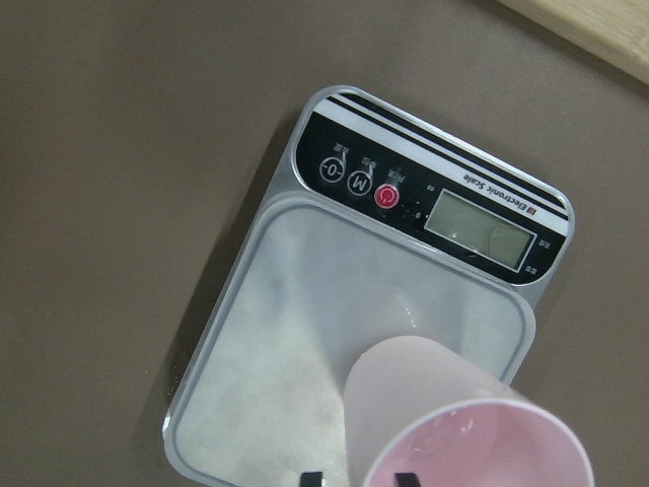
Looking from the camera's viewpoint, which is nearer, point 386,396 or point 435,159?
point 386,396

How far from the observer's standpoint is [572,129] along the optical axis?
0.811 feet

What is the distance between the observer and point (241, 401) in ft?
0.72

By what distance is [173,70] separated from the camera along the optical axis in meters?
0.23

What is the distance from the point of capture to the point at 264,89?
23.2 cm

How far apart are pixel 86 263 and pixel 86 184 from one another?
4.0 cm

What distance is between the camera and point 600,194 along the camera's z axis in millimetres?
254

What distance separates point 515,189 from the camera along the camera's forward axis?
229 mm

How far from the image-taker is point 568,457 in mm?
149

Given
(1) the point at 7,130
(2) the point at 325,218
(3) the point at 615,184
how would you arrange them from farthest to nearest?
(3) the point at 615,184 → (1) the point at 7,130 → (2) the point at 325,218

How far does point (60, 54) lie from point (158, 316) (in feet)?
0.45

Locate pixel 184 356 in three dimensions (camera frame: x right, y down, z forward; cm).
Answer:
(-7.6, 5.9, 25.3)

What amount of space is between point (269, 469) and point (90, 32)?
22.5cm

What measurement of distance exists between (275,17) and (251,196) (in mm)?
87

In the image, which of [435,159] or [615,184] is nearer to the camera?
[435,159]

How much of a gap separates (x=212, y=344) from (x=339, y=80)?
5.54 inches

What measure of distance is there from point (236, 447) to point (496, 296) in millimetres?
142

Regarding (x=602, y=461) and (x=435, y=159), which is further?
(x=602, y=461)

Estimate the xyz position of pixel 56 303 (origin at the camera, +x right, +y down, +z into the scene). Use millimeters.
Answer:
(-139, 30, 244)

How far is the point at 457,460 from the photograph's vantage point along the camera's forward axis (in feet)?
0.62

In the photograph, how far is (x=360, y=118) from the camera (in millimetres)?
217

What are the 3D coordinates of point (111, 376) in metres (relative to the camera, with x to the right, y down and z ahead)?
(-0.115, 0.070, 0.253)

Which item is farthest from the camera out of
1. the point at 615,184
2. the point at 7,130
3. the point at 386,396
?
the point at 615,184
